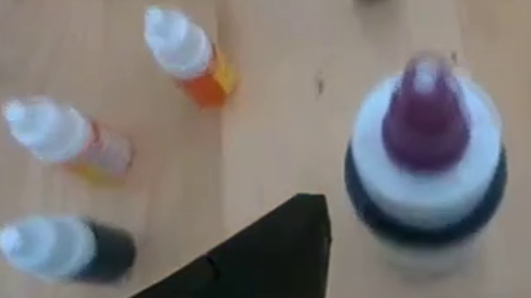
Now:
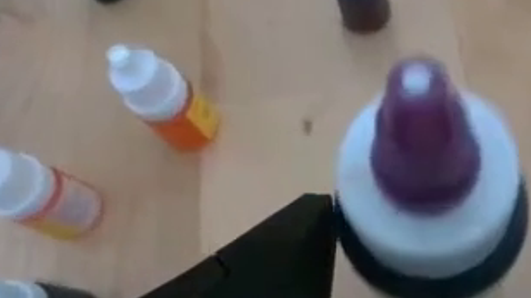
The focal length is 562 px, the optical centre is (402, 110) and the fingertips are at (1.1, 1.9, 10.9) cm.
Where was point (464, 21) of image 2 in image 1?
out of view
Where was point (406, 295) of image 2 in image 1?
[404, 240]
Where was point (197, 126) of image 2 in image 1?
[219, 83]
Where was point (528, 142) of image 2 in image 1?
[517, 105]
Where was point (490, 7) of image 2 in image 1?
out of view
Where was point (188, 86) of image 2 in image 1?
[212, 47]
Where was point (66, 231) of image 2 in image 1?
[103, 177]
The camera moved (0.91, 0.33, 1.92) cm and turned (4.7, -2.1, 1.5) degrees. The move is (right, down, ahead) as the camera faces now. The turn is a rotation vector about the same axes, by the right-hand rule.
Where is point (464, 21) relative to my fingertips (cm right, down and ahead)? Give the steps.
Same point in image 1: out of view, so can't triangulate
Depth by eye: about 20.8 cm
Right of the camera = (x - centre x) * depth / focal length = (464 - 402) * 20.8 / 562 = 2.3 cm
Down from the camera = (y - centre y) * depth / focal length = (21 - 110) * 20.8 / 562 = -3.3 cm
From the fingertips = (right, down, depth) - fingertips = (2.3, -3.3, 20.8) - (1.1, 1.9, 10.9) = (1.2, -5.2, 9.9) cm
Between the fingers? no
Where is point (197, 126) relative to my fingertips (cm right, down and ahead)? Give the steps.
Same point in image 1: (219, 83)
Lens distortion: small
Without the rotation = (219, 83) rotated by (-4.7, 2.1, -1.5) degrees = (242, 134)
Parallax in x = 242 - 197 = 45 px
Pixels from centre = 242 - 402 = -160 px
Depth = (focal length * move right - pixels from centre * move ahead) / parallax = (562 * 0.91 - (-160) * 1.92) / 45 = (511.42 - (-307.2)) / 45 = 818.62 / 45 = 18.2 cm
Right of the camera = (x - centre x) * depth / focal length = (197 - 402) * 18.2 / 562 = -6.6 cm
Down from the camera = (y - centre y) * depth / focal length = (126 - 110) * 18.2 / 562 = 0.5 cm
From the fingertips = (right, down, depth) - fingertips = (-6.6, 0.5, 18.2) - (1.1, 1.9, 10.9) = (-7.7, -1.4, 7.3) cm
Between the fingers? no
